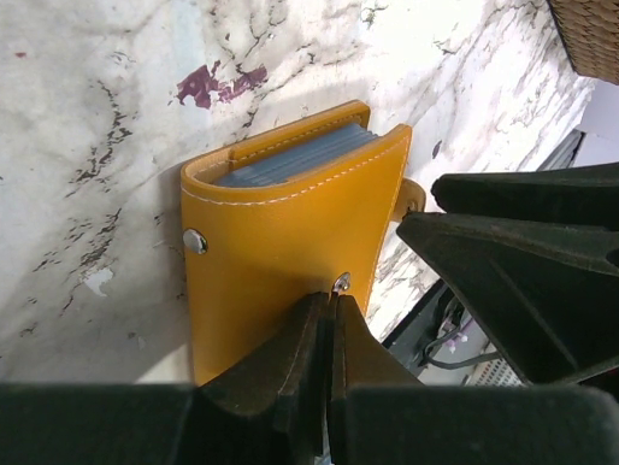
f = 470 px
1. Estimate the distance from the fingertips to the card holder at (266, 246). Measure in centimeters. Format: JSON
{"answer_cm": 4.3}
